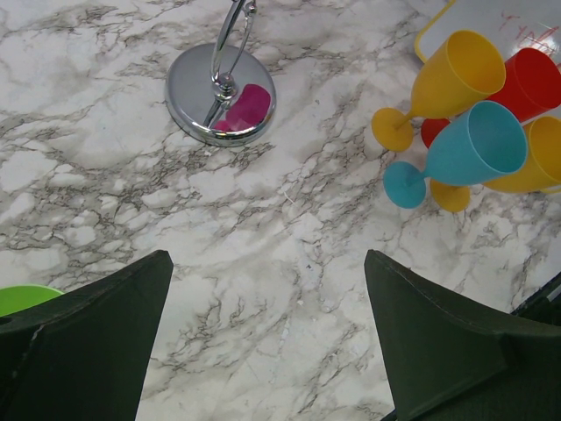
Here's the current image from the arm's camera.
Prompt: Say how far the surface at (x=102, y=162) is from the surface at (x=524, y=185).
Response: 50.4 cm.

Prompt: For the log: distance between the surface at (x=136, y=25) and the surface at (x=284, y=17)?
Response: 22.0 cm.

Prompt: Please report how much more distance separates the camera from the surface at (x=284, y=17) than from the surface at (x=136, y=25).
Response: 7.5 cm.

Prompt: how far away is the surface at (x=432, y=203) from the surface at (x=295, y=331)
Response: 28.9 cm.

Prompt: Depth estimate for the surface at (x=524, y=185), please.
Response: 40.8 cm.

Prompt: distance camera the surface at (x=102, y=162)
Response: 40.3 cm.

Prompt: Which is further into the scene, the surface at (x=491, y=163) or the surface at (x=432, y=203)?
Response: The surface at (x=432, y=203).

